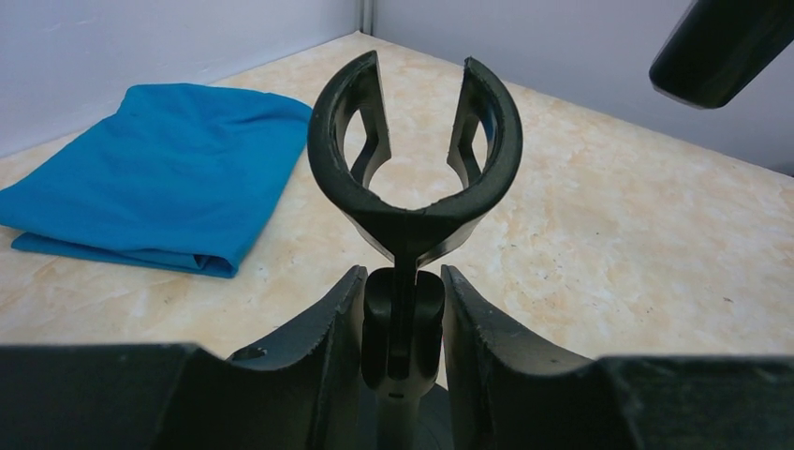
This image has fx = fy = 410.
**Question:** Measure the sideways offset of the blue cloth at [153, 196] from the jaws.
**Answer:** Best guess: 208 millimeters left.

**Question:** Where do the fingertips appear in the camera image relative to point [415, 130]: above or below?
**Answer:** The fingertips appear below point [415, 130] in the camera image.

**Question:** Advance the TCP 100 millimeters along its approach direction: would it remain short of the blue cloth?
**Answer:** Yes.

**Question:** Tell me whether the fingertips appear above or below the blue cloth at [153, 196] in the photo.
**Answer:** The fingertips appear below the blue cloth at [153, 196] in the photo.

